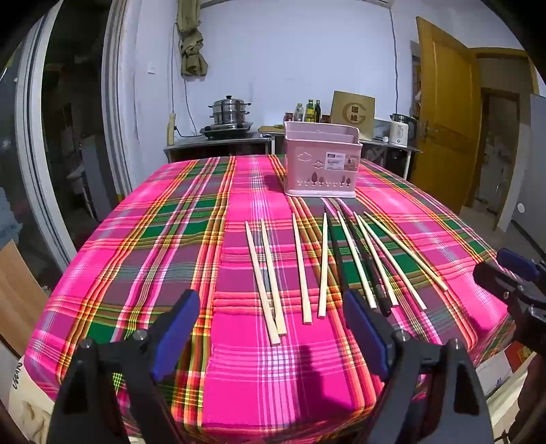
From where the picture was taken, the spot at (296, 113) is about 150 cm away.
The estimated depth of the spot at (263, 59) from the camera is 127 cm.
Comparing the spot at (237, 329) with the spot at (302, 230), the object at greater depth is the spot at (302, 230).
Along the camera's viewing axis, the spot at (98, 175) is 128 cm out.
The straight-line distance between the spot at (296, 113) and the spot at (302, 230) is 156 cm.
